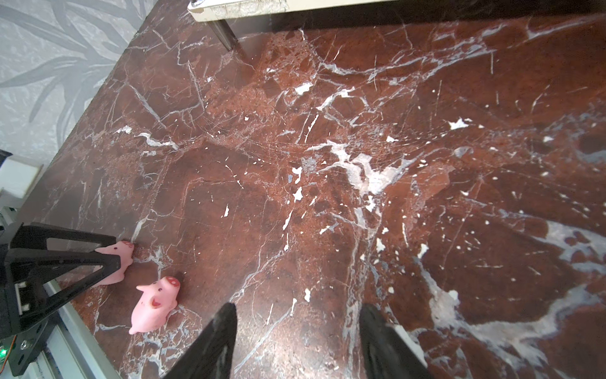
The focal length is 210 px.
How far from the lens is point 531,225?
13.5 centimetres

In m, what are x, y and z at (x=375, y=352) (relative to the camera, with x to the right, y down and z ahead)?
(0.029, 0.054, 0.076)

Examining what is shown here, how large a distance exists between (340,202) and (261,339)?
0.123 metres

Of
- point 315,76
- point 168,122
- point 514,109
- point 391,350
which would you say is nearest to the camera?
point 391,350

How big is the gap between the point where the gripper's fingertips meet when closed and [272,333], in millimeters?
97

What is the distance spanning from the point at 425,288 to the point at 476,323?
0.030 metres

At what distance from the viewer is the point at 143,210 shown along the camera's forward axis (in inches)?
11.33

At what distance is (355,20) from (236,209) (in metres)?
0.250

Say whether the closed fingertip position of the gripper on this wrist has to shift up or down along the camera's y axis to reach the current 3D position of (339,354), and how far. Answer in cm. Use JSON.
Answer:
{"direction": "down", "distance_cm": 5.7}

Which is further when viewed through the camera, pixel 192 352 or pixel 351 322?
pixel 351 322

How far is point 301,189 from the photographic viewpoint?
206 mm

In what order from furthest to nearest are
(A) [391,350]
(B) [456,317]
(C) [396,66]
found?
(C) [396,66] > (B) [456,317] > (A) [391,350]

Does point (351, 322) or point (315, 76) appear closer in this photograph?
point (351, 322)

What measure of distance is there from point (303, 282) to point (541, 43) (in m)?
0.259

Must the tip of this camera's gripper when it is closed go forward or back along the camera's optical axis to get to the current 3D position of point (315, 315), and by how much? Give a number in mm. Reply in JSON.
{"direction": "forward", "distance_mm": 70}

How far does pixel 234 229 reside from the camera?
0.722 ft

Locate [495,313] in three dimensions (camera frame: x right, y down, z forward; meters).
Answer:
(0.120, 0.069, 0.127)

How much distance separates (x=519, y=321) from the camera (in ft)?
0.402

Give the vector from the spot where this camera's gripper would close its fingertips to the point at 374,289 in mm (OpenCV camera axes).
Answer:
(59, 16, 61)

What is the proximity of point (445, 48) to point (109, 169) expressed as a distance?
0.486 meters

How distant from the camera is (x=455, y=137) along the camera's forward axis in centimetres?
16.9

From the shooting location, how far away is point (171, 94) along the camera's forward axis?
363 millimetres

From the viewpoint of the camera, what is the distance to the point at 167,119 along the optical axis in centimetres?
34.2

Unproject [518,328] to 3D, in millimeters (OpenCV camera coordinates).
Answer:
(128, 73, 122)

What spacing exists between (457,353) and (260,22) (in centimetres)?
42.1

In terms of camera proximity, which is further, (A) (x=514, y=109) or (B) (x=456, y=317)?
(A) (x=514, y=109)

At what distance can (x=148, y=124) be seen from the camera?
36.0 centimetres
